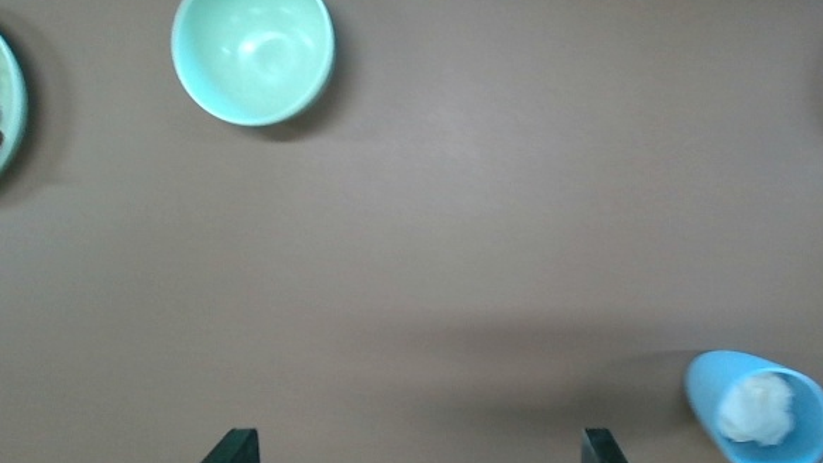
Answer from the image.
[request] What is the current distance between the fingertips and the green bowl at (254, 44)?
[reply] roughly 17.1 inches
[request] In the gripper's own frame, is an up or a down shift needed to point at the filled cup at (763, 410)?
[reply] down
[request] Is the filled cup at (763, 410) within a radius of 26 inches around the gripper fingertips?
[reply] yes
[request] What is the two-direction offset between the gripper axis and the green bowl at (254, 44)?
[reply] left by 6.7 inches, up by 8.0 inches
